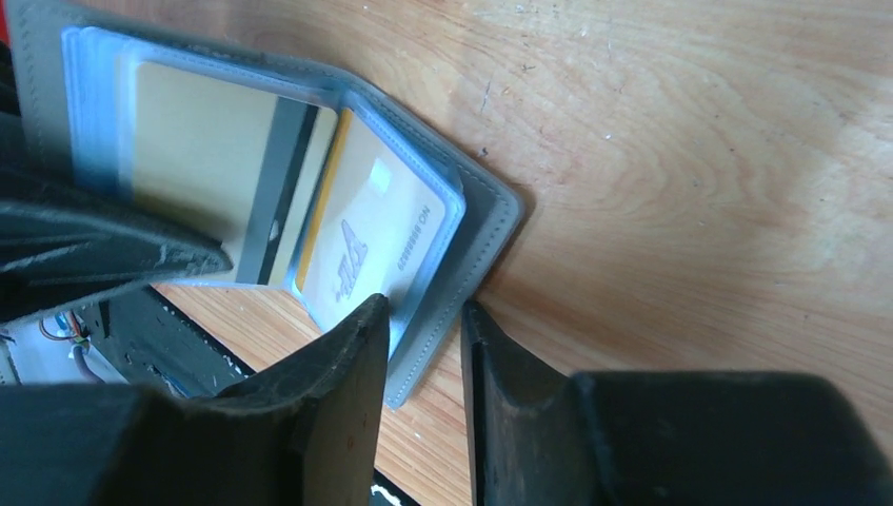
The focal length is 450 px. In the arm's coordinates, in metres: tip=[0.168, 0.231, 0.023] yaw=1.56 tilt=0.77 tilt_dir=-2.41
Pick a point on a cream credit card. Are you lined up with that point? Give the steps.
Cream credit card: pixel (379, 211)
Where the gripper would land if lowered straight down: (423, 305)
Offset right in the image ≈ -0.013 m
Offset up in the image ≈ 0.031 m
Image right, in the arm's axes = (cos(yaw), sin(yaw)) = (cos(1.56), sin(1.56)) = (0.011, 1.000)
Image up, in the arm's axes = (-sin(yaw), cos(yaw)) = (-1.000, 0.011)
Move = offset right × image right + offset up × image up = -0.013 × (0.011, 1.000) + 0.031 × (-1.000, 0.011) = (-0.031, -0.013) m
Goal = tip + move = (0.168, 0.231) + (-0.031, -0.013) = (0.137, 0.218) m
Length of the move = √((-0.031)² + (-0.013)²) = 0.034 m
Lined up (within 0.02 m)? 0.034 ≥ 0.02, so no
